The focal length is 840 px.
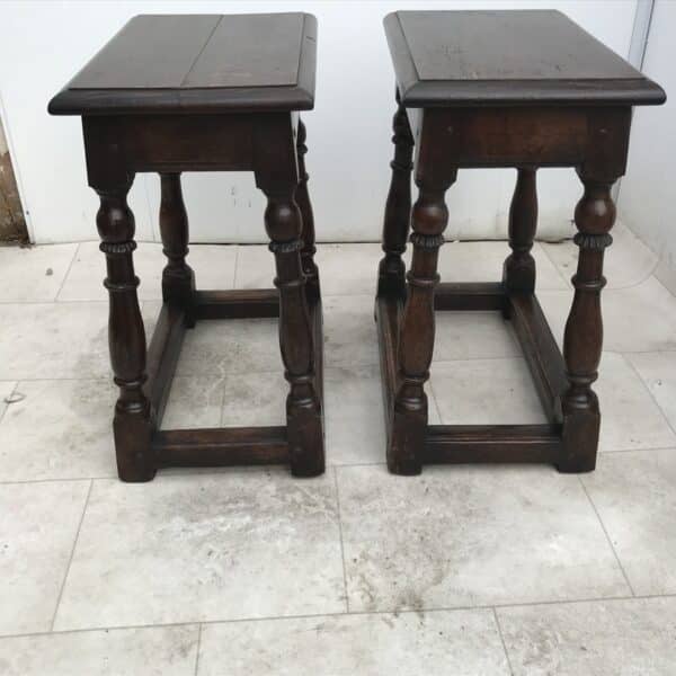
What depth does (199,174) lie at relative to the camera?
2.43 m

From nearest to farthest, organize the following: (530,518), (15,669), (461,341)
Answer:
1. (15,669)
2. (530,518)
3. (461,341)

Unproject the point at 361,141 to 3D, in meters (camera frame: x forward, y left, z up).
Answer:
(2.40, -0.07, 0.56)

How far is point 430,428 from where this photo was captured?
5.11 feet

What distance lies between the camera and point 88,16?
2.24m

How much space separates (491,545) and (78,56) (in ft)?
5.67

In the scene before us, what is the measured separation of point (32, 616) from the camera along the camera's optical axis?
50.6 inches

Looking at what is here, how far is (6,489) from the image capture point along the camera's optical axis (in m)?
1.55

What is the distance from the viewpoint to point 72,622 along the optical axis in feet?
4.19

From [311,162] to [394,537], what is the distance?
132 cm

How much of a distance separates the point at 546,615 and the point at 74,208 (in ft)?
6.03

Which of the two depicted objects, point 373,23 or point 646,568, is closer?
point 646,568

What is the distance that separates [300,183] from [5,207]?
115 cm

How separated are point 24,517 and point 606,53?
1291mm

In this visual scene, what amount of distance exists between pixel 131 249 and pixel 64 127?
3.89 feet

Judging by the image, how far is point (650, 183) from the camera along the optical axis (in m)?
2.34

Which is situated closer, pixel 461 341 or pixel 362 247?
pixel 461 341

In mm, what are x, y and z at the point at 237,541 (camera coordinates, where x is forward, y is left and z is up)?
(1426, 172, -346)

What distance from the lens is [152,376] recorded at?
1.70 meters

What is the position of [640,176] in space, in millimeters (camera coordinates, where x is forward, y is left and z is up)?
(2398, -866, 463)

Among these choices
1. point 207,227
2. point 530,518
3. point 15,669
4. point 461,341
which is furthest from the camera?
point 207,227

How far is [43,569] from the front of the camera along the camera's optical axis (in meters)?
1.37

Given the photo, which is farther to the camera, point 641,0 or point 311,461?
point 641,0
